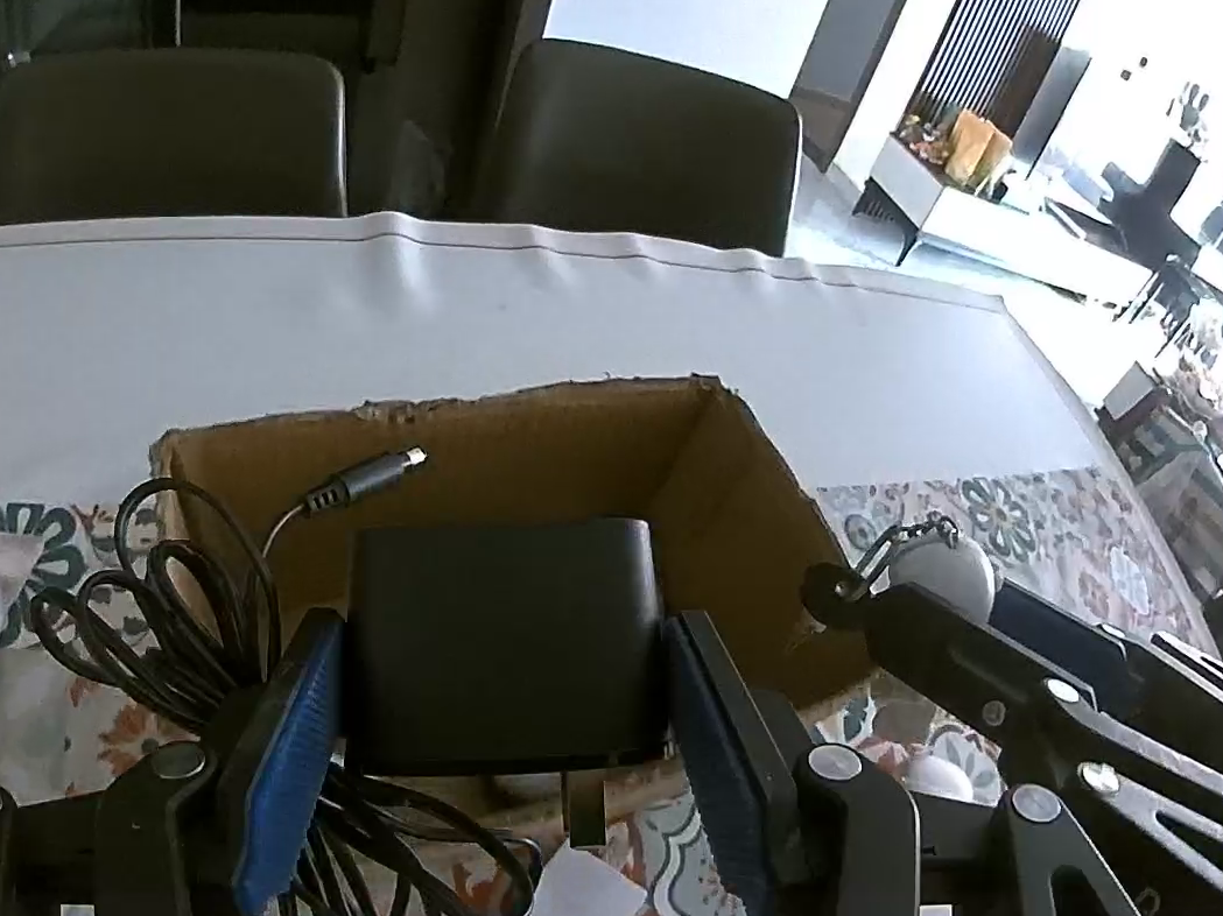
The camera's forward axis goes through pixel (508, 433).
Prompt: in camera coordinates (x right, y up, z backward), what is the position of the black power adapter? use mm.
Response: [0, -32, -110]

